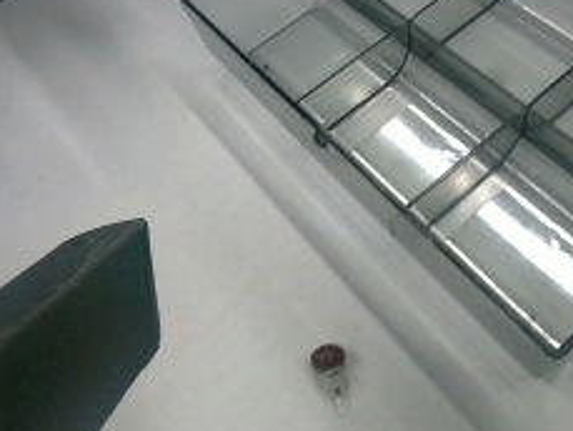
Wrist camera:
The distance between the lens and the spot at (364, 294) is 18.5 centimeters.
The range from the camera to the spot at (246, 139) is 22.8 centimeters.
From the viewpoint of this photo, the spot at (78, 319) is 7.1 centimeters away.
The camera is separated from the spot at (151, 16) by 27.8 centimeters.
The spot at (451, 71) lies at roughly 20.4 centimeters from the camera.
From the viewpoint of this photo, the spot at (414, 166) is 20.0 centimeters away.
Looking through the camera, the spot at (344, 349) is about 17.8 centimeters away.
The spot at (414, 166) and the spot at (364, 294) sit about 5.2 centimeters from each other.
